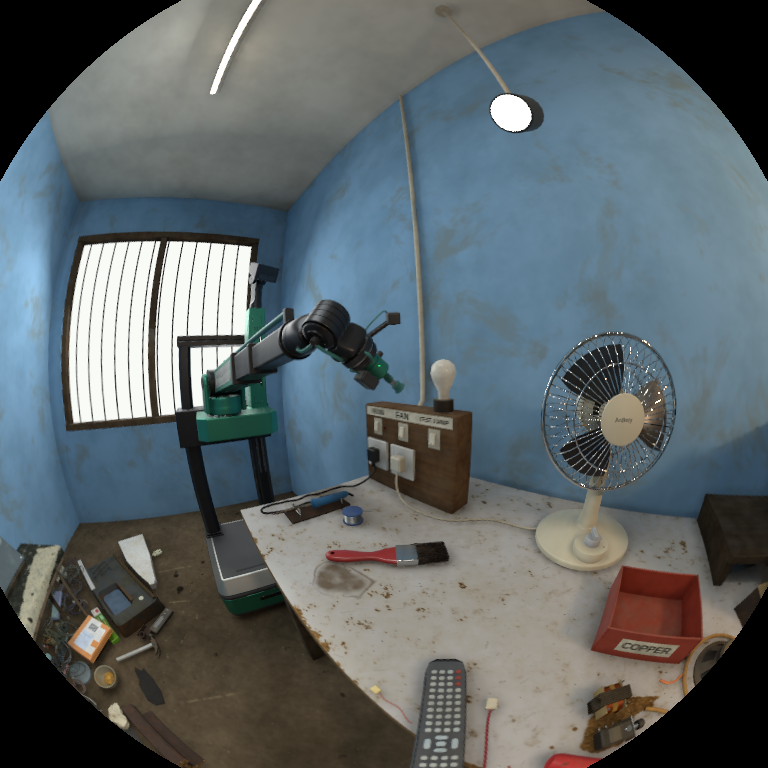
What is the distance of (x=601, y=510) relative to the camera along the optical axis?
421 mm

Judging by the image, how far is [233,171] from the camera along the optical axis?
1246mm

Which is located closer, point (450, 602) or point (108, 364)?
point (450, 602)

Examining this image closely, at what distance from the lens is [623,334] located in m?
0.286

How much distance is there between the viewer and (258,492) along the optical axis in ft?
4.041

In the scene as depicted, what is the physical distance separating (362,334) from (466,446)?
1.117 ft

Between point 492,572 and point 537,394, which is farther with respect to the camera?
point 537,394

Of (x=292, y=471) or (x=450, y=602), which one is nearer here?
(x=450, y=602)

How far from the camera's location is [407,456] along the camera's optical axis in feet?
2.081

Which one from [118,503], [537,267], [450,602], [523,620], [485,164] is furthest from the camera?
[118,503]

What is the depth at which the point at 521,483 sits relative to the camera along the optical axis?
0.638 m

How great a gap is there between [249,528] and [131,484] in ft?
6.002

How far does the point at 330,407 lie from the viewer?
4.711 ft

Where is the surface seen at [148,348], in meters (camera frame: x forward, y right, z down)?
(1.349, -1.717, -0.259)

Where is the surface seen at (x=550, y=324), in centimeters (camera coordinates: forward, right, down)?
(55.9, 42.2, -15.1)

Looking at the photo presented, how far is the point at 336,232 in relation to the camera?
1.306 metres

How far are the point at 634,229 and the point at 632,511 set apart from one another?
673 millimetres

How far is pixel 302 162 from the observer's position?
4.386 feet

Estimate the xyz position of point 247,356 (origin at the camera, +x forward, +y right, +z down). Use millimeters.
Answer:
(594, -343, -69)

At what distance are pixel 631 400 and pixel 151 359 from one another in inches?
92.29

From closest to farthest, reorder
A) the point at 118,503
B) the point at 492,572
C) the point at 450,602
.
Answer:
1. the point at 450,602
2. the point at 492,572
3. the point at 118,503

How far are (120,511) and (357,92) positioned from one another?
3.209 metres

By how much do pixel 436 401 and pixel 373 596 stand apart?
418 millimetres
